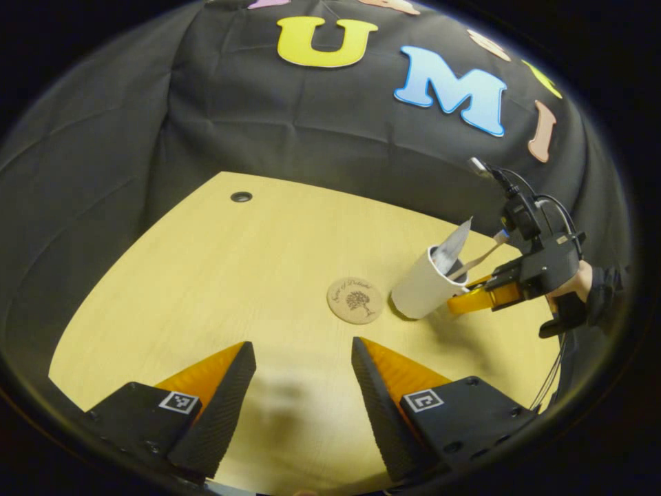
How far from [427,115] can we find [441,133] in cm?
7.9

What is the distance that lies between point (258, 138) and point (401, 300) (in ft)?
2.234

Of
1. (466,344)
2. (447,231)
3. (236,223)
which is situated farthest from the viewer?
(447,231)

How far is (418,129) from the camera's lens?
21.89 inches

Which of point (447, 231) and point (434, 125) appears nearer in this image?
point (434, 125)

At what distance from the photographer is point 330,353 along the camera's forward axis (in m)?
0.296

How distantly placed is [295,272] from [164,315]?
0.829 ft

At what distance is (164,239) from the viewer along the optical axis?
0.387 meters

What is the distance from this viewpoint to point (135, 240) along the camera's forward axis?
0.698 meters

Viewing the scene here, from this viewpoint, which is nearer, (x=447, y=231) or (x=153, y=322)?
(x=153, y=322)

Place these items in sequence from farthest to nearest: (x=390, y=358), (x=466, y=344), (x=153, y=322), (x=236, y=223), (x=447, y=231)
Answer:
(x=447, y=231) > (x=236, y=223) > (x=466, y=344) > (x=153, y=322) > (x=390, y=358)

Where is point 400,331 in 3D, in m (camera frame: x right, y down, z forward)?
(0.127, 0.164, 0.351)

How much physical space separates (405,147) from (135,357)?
0.867 m

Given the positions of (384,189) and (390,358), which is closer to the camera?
(390,358)

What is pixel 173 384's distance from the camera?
6.9cm

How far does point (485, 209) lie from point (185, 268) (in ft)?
3.137

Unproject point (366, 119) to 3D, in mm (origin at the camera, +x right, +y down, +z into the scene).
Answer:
(123, -442, 561)

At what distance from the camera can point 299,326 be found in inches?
12.69

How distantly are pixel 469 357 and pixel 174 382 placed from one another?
46.8 centimetres

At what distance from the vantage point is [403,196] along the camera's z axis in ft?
2.335

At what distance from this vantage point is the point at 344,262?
0.457 metres

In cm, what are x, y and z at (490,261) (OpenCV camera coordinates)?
(53.6, 4.6, 59.0)

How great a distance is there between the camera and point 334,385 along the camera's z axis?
25.6 cm
